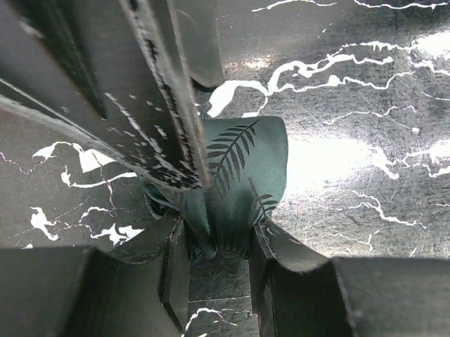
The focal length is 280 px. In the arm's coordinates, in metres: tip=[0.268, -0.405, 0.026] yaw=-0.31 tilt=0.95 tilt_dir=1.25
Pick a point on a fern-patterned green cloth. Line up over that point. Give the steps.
Fern-patterned green cloth: at (246, 147)
Spot straight below the gripper: (222, 206)
Offset right in the picture ≈ 0.010 m
Offset up in the picture ≈ 0.026 m
Picture right, in the arm's axes = (cos(yaw), sin(yaw)) = (cos(-0.31), sin(-0.31)) = (0.952, -0.305)
Picture up, in the arm's axes = (-sin(yaw), cos(yaw)) = (0.305, 0.952)
Move = offset right * picture right + offset up * picture up = 0.010 * (0.952, -0.305) + 0.026 * (0.305, 0.952) = (0.017, 0.022) m
New position = tip + move = (0.268, -0.405) + (0.017, 0.022) = (0.285, -0.383) m
Length of the move = sqrt(0.017^2 + 0.022^2) = 0.028 m
Lined up to begin with (within 0.02 m)? 0.028 >= 0.02, so no
